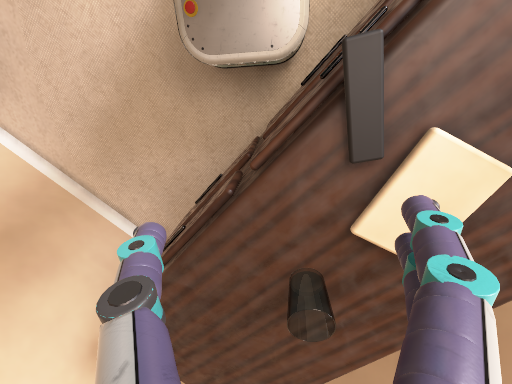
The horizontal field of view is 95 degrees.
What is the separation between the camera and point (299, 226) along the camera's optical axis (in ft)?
1.412

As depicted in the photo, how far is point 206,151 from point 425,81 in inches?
40.13

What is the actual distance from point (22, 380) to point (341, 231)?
3.632 ft

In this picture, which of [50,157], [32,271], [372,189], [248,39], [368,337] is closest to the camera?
[372,189]

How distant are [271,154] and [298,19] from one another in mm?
571

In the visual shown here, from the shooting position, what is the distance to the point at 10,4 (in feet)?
3.407

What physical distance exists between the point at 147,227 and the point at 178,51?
45.52 inches

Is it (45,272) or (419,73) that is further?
(45,272)

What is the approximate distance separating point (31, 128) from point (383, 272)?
1741mm

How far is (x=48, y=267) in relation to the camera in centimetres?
101.4

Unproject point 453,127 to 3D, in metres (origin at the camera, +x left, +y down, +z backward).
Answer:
(-0.279, -0.091, -0.335)

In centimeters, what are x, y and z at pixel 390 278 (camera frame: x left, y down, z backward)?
(-25.8, 16.6, -45.5)

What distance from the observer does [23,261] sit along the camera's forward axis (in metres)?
0.970

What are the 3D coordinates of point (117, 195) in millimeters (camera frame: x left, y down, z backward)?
(812, 21, -1389)

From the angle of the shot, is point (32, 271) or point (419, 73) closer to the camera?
point (419, 73)

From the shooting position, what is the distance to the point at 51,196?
122.7cm

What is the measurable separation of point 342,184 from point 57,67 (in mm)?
1436

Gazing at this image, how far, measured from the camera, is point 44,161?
1.333m

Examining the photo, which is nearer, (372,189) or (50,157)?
(372,189)

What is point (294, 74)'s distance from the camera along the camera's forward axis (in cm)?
102.2

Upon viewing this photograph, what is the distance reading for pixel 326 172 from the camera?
0.383m

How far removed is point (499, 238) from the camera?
0.395 metres

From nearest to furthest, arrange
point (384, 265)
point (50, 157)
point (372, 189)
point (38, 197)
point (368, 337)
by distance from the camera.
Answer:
1. point (372, 189)
2. point (384, 265)
3. point (368, 337)
4. point (38, 197)
5. point (50, 157)
